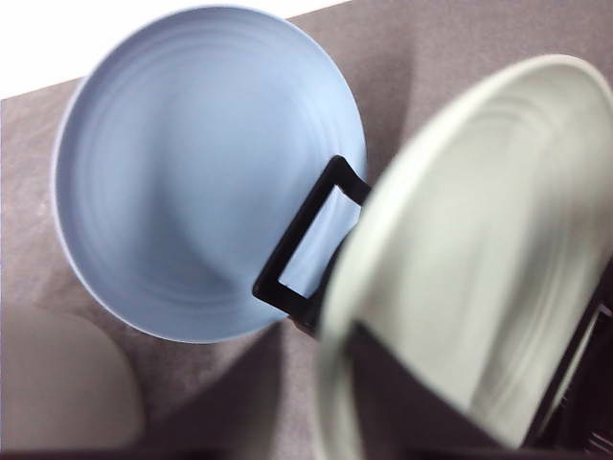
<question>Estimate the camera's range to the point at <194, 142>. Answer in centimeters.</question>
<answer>26.1 cm</answer>
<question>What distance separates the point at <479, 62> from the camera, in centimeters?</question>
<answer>35.1 cm</answer>
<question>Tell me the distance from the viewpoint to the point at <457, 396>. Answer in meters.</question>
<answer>0.202 m</answer>
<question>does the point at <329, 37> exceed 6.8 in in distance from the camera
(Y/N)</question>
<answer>Y</answer>
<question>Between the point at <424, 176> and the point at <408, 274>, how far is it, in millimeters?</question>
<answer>37 mm</answer>
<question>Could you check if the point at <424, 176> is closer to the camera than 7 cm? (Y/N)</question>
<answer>N</answer>
